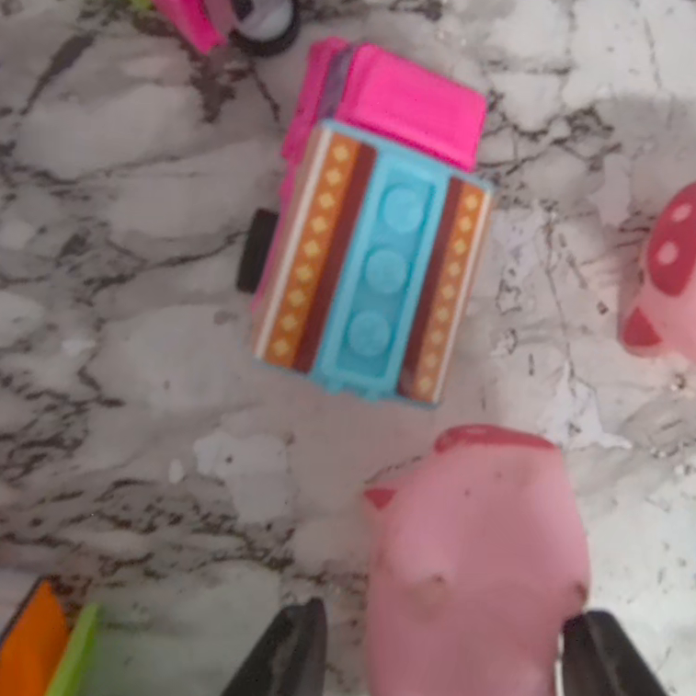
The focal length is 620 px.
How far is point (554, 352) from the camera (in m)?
0.118
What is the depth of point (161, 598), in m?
0.101
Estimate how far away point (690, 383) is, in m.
0.125
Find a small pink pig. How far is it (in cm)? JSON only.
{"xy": [480, 541], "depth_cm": 8.6}
